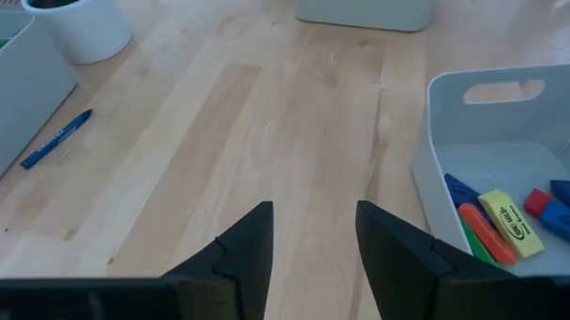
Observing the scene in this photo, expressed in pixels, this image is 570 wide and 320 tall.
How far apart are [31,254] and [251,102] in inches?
9.35

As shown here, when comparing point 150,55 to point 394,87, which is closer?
point 394,87

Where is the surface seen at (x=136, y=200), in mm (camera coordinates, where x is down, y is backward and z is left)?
(36, -269, 132)

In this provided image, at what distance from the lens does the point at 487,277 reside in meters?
0.056

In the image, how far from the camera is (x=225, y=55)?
0.389 metres

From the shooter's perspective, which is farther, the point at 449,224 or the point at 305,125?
the point at 305,125

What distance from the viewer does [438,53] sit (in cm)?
35.9

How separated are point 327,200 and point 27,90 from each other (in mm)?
327

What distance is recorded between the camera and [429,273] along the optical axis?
0.197 feet

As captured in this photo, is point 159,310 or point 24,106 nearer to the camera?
point 159,310

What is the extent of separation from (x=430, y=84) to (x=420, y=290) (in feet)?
0.605

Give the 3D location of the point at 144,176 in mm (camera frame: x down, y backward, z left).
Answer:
(15, -285, 132)

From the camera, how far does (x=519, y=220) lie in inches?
8.55

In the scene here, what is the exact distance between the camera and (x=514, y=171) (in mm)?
255

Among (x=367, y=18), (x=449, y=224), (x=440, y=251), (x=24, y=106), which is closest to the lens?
(x=440, y=251)

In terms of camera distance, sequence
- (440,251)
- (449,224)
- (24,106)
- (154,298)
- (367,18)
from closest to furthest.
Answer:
(154,298)
(440,251)
(449,224)
(24,106)
(367,18)

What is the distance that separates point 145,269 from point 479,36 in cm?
44.5

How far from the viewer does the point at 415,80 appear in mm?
335

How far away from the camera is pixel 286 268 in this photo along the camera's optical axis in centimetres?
22.4

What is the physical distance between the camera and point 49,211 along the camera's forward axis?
269 mm

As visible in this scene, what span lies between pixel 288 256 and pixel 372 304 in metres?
0.067

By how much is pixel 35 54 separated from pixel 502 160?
47.0 centimetres

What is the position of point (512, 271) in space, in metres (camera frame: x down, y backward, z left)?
(0.078, -0.207, -0.159)
